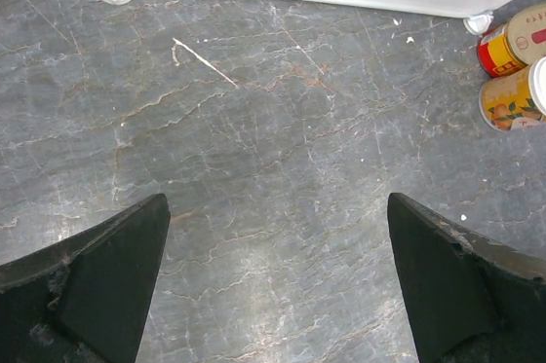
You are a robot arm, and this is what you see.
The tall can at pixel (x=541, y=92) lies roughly 35.4 cm from the fingertips.
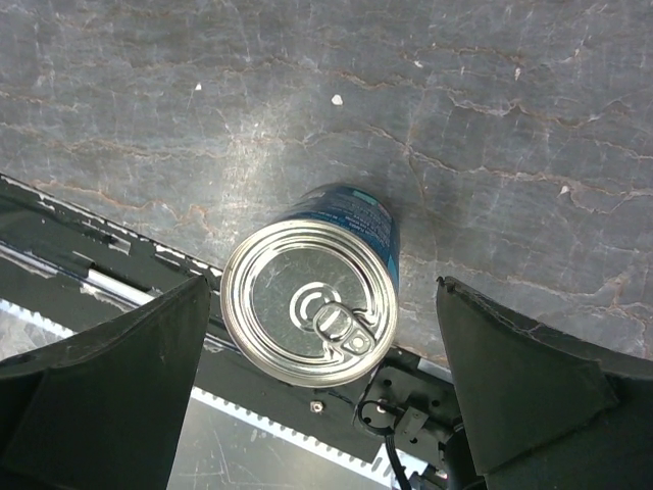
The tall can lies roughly 3.7 cm from the fingertips.
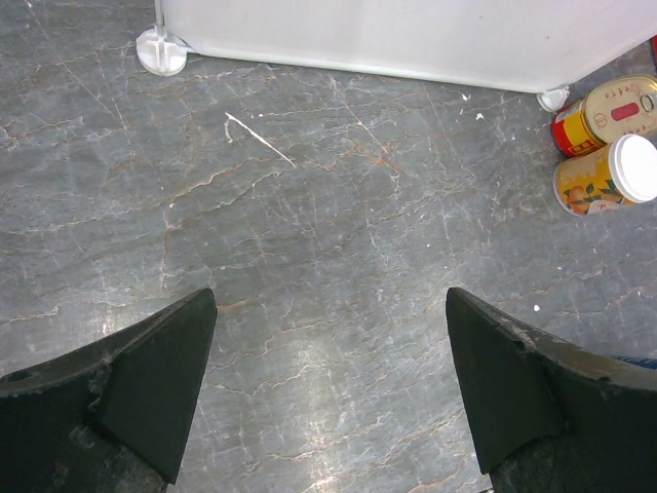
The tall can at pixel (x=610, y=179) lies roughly 35.4 cm from the fingertips.
